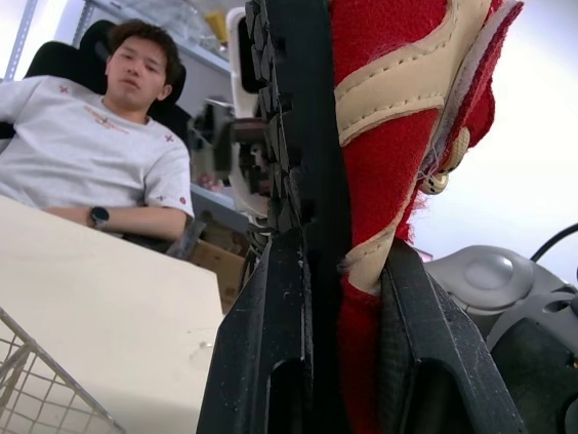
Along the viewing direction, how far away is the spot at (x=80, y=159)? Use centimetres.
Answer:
99.3
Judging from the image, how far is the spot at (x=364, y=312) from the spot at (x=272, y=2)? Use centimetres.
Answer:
6.7
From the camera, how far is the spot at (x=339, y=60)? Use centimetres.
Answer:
7.9
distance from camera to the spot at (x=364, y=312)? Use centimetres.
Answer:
7.3
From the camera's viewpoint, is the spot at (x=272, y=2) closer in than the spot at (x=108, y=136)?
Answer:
Yes.
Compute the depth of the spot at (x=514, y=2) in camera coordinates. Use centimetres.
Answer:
8.0
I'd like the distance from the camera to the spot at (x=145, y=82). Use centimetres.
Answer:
105.9
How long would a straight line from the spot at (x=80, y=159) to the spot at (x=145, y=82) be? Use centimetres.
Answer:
25.8
